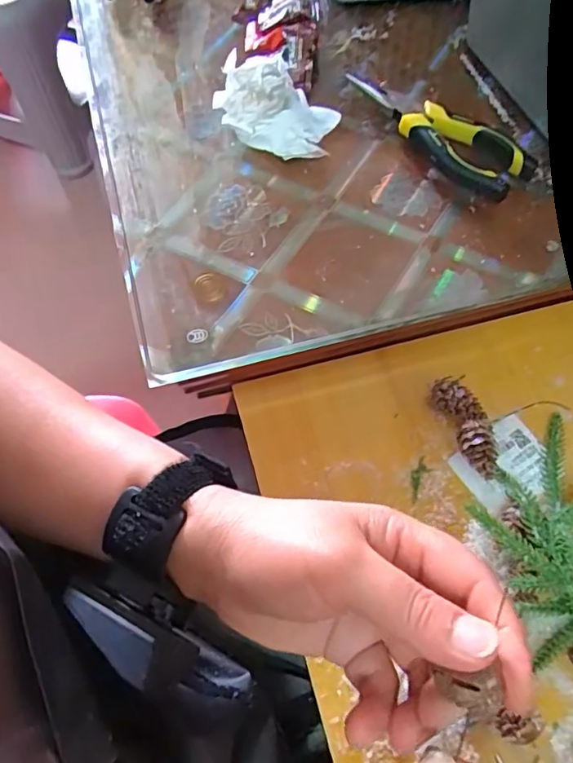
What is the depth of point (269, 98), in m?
0.37
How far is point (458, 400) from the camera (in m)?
0.34
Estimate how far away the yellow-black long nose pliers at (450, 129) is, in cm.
40.1
